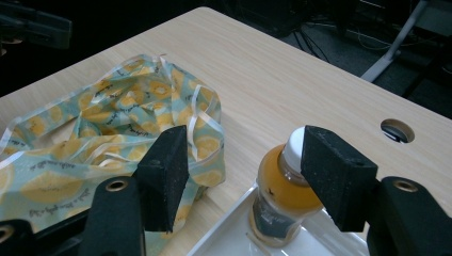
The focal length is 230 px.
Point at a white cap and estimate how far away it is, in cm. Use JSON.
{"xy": [292, 152], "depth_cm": 15.0}
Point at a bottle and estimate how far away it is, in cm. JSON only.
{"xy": [288, 202], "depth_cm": 16.8}
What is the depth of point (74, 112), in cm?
37.6
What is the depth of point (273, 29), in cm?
163.4
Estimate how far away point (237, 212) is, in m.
0.27
